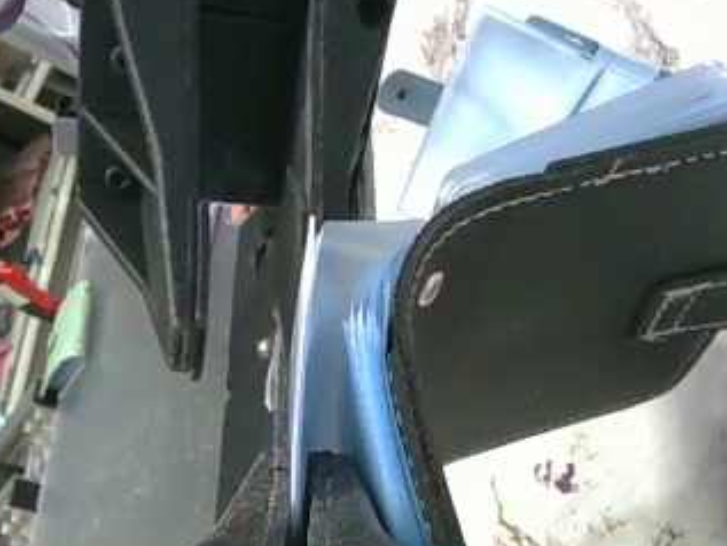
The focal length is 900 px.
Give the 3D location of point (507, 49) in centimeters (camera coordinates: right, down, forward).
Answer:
(5.6, -8.7, 36.2)

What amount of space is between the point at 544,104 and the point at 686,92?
0.20 m

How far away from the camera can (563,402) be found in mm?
181

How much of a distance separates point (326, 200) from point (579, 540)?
0.15m

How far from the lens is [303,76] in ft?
0.67

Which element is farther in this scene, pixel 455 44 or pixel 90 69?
pixel 455 44

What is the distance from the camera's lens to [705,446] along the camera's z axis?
0.806 feet

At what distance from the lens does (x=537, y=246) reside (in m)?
0.14

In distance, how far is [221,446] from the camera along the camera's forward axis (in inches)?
20.46

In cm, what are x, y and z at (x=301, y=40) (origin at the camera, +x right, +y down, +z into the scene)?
(-1.5, -5.7, 23.0)

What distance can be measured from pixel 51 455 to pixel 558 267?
80.9 cm

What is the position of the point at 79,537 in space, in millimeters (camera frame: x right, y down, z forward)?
(-224, 208, 687)

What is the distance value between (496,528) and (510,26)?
193mm

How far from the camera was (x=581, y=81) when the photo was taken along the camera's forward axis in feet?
1.13

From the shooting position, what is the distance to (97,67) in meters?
0.22

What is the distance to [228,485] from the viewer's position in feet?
1.61

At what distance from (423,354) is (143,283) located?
78 millimetres

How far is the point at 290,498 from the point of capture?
12.0cm

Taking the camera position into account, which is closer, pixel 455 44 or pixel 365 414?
pixel 365 414

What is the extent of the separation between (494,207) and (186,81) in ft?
0.27

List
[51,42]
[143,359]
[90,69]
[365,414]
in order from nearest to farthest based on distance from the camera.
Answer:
[365,414] < [90,69] < [143,359] < [51,42]

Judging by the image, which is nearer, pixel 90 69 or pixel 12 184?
pixel 90 69

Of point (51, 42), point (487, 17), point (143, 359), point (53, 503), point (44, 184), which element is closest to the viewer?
point (487, 17)
